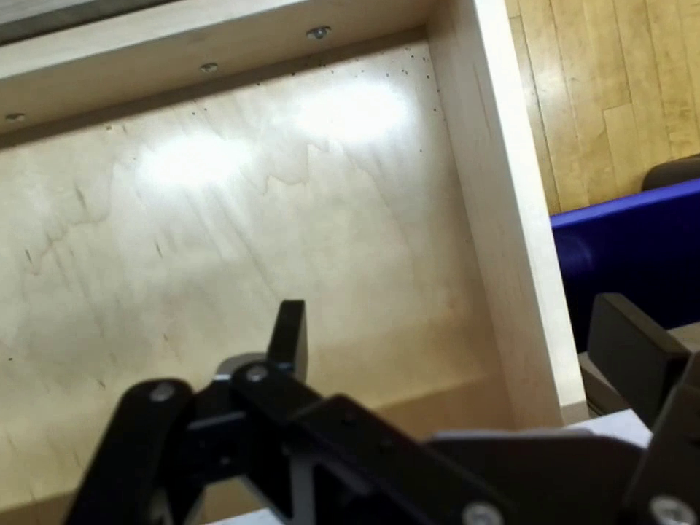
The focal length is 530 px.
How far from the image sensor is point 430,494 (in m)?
0.072

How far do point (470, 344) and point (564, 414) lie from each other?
0.303 feet

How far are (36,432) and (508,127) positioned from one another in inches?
12.59

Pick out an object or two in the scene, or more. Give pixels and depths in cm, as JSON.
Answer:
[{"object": "pulled-out wooden drawer", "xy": [512, 190], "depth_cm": 22.9}]

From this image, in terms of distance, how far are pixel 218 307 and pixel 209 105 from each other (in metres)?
0.118

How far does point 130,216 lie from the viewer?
30.9cm

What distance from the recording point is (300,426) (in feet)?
0.296

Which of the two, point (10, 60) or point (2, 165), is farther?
point (2, 165)

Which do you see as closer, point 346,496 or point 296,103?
point 346,496

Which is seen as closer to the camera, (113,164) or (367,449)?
(367,449)

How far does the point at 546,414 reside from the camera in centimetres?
26.5

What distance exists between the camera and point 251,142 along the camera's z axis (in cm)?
30.6

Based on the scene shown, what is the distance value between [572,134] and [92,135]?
0.925m

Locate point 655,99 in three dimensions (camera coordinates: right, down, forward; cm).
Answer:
(58.0, -31.0, 100.9)

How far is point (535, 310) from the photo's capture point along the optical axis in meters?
0.239

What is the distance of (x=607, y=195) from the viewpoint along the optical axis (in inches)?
40.64

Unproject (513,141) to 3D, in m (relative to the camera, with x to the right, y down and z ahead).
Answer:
(0.069, -0.051, 0.223)

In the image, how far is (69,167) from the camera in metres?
0.304
